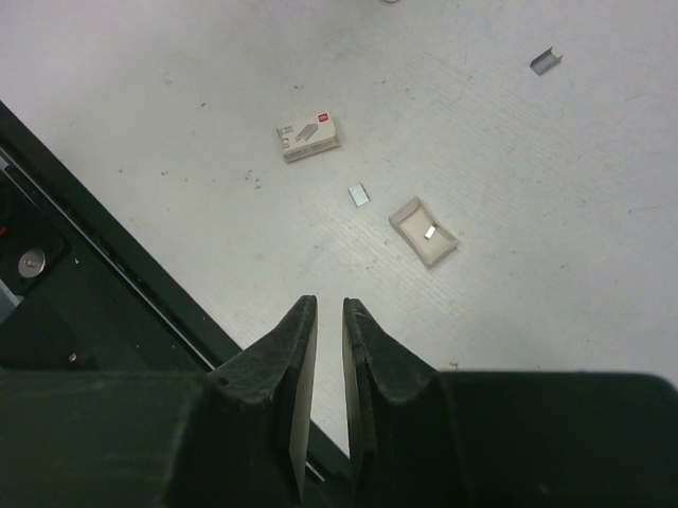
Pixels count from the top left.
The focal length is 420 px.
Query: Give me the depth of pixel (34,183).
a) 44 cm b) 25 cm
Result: a
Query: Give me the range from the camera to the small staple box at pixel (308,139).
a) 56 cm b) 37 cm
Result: b
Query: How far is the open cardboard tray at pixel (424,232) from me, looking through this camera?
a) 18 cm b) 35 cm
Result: b
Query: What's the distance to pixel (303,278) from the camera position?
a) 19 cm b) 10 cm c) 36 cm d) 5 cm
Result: c
